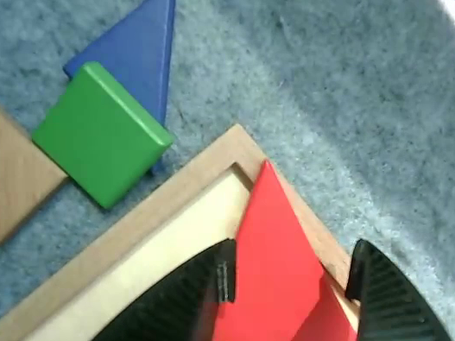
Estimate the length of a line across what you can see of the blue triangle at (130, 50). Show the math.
Actual size ~ 2.7 cm
Opposite edges: (87, 47), (171, 54)
Size in the image = sqrt((171 - 87)**2 + (54 - 47)**2) = 84 px
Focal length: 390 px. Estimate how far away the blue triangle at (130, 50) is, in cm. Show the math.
Depth = focal length * actual size / size in the image = 390 * 2.7 / 84 = 12.5 cm
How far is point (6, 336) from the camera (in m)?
0.133
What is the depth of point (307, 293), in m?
0.142
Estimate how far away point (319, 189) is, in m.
0.151
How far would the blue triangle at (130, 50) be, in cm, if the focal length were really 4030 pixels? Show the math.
Depth = focal length * actual size / size in the image = 4030 * 2.7 / 84 = 129.5 cm
